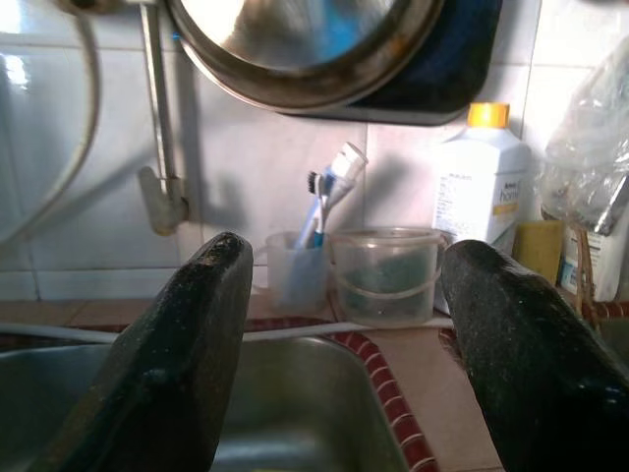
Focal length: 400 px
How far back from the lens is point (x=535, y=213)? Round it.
Approximately 50 cm.
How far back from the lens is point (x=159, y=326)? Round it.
Approximately 6 cm.
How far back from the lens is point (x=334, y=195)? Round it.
Approximately 39 cm.
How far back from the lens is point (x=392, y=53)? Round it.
Approximately 37 cm.
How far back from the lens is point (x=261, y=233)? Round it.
Approximately 48 cm.
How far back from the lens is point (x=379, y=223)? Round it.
Approximately 49 cm.
